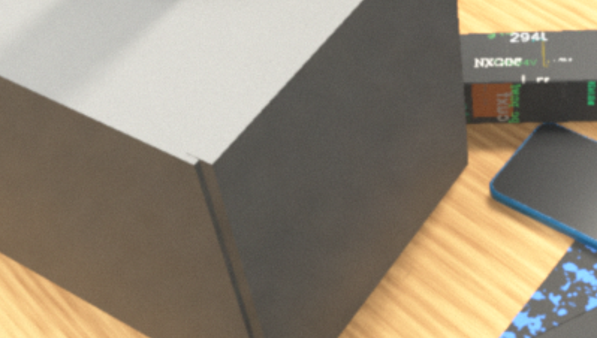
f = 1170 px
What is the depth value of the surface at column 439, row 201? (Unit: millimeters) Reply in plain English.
From where the picture was taken, the surface at column 439, row 201 is about 709 mm away.
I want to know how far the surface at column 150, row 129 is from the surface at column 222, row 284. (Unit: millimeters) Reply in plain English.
A string stretched from the surface at column 150, row 129 to the surface at column 222, row 284 would measure 93 mm.
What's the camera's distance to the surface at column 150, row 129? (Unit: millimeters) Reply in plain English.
The picture puts the surface at column 150, row 129 at a depth of 507 mm.
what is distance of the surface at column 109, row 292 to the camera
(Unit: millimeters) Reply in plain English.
From the viewpoint of this photo, the surface at column 109, row 292 is 663 mm away.
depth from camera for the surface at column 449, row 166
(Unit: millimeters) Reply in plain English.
Relative to the camera, the surface at column 449, row 166 sits at a depth of 703 mm.
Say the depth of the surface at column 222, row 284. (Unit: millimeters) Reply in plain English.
The range from the camera to the surface at column 222, row 284 is 559 mm.
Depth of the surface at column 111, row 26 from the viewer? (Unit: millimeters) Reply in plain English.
The distance from the camera to the surface at column 111, row 26 is 557 mm.
